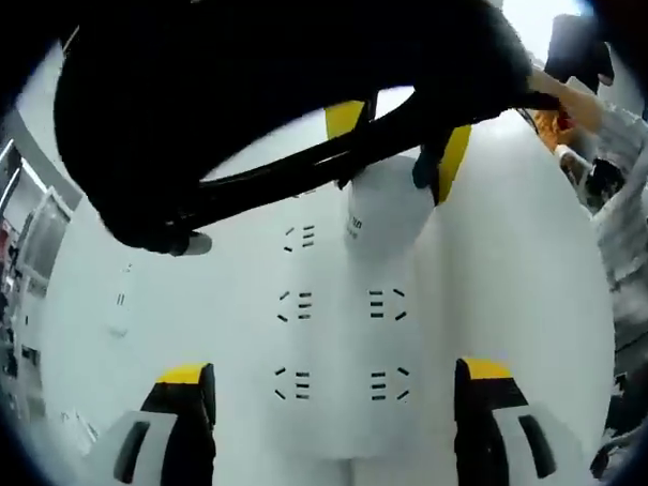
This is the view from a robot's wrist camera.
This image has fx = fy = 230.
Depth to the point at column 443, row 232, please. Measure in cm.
~16.7 cm

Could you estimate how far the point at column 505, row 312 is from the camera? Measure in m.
~0.128 m

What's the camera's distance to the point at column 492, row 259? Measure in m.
~0.150 m

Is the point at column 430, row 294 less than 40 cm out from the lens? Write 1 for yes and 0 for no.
1

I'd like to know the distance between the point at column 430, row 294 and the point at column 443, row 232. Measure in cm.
~5.5 cm

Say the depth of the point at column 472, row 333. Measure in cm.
~12.6 cm

